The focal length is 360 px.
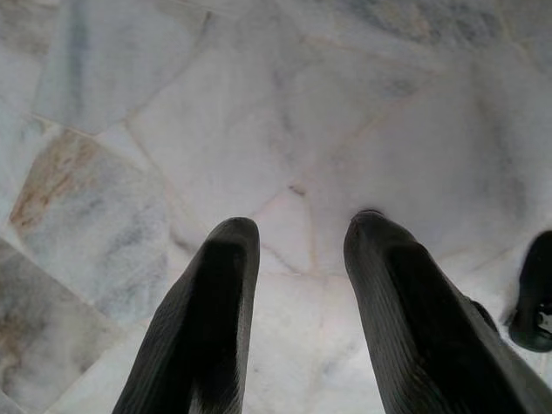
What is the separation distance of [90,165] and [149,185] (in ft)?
0.525

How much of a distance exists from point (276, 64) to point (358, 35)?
159 mm

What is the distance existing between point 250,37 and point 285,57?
0.084 meters

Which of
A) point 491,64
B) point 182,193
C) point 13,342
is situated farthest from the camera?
point 13,342

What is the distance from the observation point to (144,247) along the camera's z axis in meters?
0.764

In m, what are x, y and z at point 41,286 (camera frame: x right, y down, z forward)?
(-0.563, 0.191, 0.848)

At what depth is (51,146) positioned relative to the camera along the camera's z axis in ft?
2.709

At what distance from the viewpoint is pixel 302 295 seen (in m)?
0.683

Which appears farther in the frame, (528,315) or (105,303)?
(105,303)

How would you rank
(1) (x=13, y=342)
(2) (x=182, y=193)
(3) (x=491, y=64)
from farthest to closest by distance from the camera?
(1) (x=13, y=342)
(2) (x=182, y=193)
(3) (x=491, y=64)

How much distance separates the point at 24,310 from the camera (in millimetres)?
867

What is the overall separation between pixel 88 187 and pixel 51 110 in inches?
8.45

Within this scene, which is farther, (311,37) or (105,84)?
(105,84)

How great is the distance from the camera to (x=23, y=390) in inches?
34.52

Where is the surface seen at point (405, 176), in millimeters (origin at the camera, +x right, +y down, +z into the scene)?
(232, -54, 628)

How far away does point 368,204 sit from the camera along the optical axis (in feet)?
2.118

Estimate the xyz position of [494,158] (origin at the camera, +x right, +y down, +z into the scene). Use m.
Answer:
(0.372, -0.083, 0.595)

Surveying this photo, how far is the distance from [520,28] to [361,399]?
0.711 m

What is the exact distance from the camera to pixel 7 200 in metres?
0.859

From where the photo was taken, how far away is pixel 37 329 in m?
0.859

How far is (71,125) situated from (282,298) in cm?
61.8

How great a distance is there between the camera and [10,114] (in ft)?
2.818

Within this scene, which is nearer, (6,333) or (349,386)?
(349,386)
